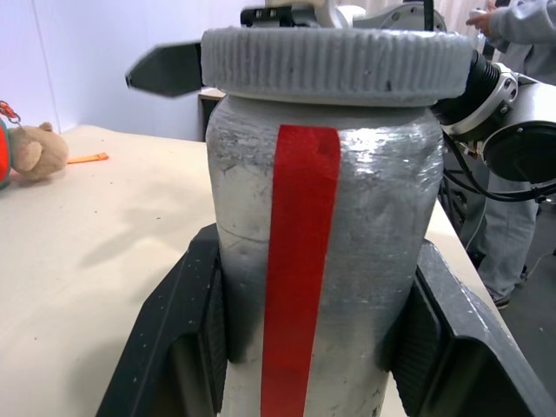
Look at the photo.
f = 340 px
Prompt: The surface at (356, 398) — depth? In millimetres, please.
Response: Roughly 73 mm.

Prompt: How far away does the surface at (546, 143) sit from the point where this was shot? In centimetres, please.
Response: Roughly 24.9 cm.

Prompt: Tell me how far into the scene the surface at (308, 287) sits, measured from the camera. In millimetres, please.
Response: Roughly 61 mm.

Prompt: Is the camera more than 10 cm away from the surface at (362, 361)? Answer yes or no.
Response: No.

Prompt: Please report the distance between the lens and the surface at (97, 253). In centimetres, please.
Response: Roughly 38.3 cm.

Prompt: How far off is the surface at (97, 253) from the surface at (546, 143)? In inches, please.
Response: Roughly 17.2 in.

